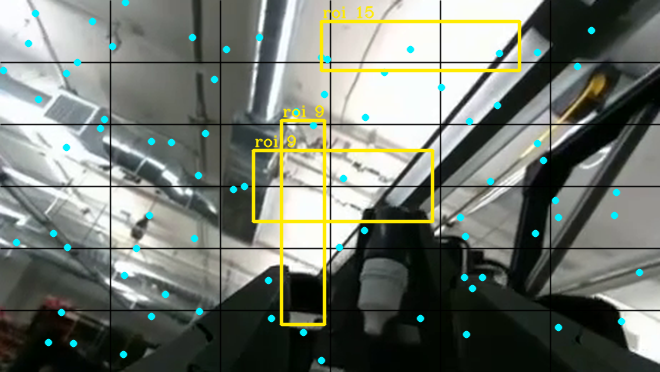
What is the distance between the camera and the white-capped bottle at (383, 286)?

about 16 centimetres

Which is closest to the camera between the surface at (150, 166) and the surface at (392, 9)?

the surface at (392, 9)

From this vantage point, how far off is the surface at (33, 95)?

about 399 centimetres

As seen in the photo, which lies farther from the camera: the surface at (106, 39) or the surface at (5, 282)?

the surface at (5, 282)

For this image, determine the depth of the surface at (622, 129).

about 64 centimetres

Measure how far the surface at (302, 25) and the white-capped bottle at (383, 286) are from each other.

about 253 centimetres

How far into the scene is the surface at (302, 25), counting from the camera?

about 252 centimetres

